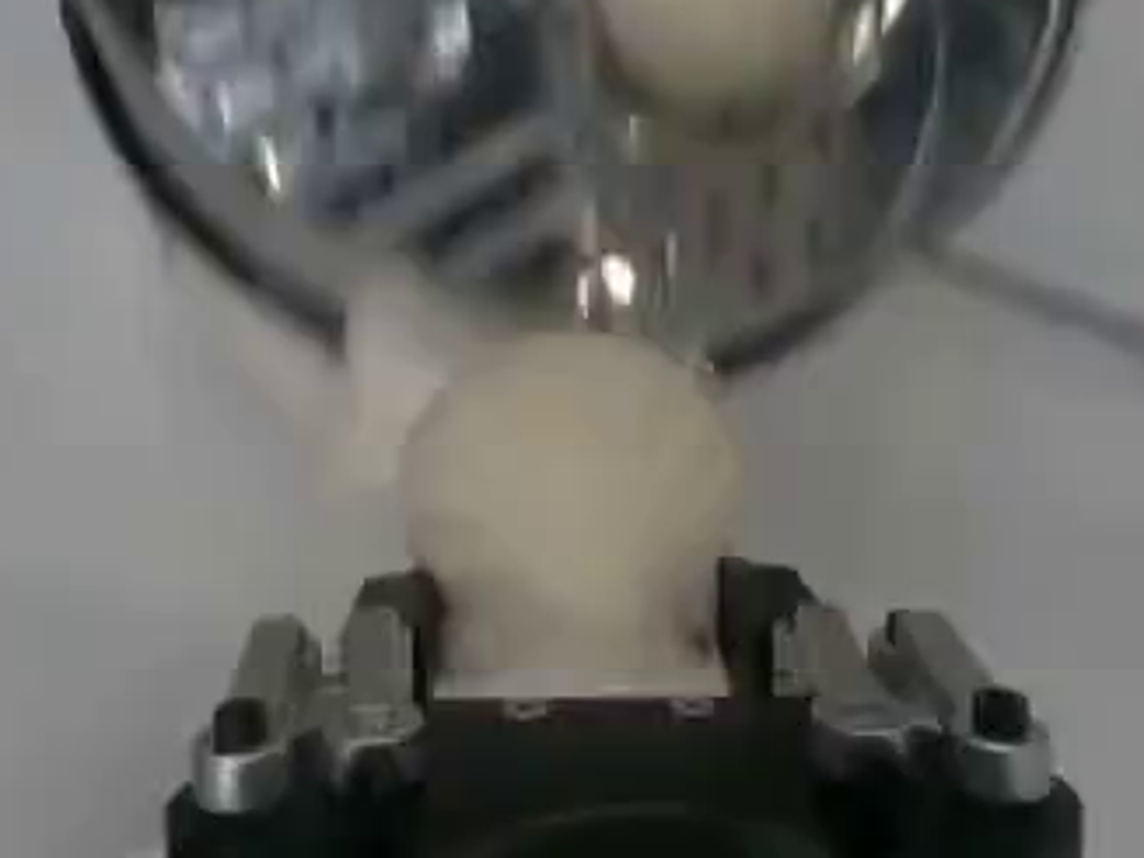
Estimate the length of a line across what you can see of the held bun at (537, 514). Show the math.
True size ~ 5.4 cm
Edge pixels: (407, 514), (729, 514)
Size in pixels = 729 - 407 = 322 px
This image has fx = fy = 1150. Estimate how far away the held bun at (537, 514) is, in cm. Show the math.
Depth = focal length * true size / size in pixels = 1150 * 5.4 / 322 = 19.3 cm
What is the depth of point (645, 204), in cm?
34.7
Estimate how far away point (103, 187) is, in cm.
47.5
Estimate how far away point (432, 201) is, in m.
0.334
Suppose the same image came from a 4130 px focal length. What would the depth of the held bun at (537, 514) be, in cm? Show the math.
Depth = focal length * true size / size in pixels = 4130 * 5.4 / 322 = 69.3 cm
